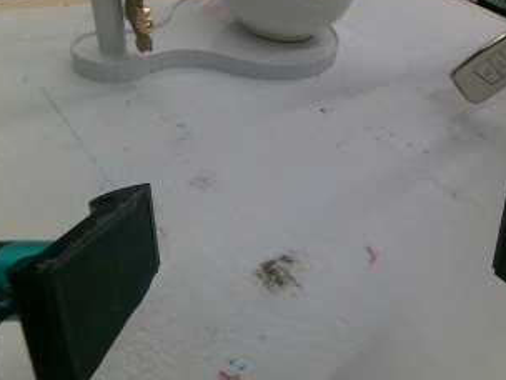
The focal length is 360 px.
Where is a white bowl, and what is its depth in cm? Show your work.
Pixel: (287, 9)
Endpoints: (230, 11), (345, 11)
Apparent size = 345 - 230 = 115 px
True size ≈ 10.3 cm
Distance = focal length × true size / apparent size = 360 × 10.3 / 115 = 32.2 cm
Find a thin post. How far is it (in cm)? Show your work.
Pixel: (107, 19)
Endpoints: (94, 19), (121, 14)
Apparent size = √((121 - 94)² + (19 - 14)²) = 27 px
True size ≈ 2.0 cm
Distance = focal length × true size / apparent size = 360 × 2.0 / 27 = 26.7 cm
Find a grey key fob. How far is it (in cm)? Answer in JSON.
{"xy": [496, 62], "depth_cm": 31.9}
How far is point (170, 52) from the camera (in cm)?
29.2
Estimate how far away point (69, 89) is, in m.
0.255
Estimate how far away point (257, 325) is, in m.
0.163
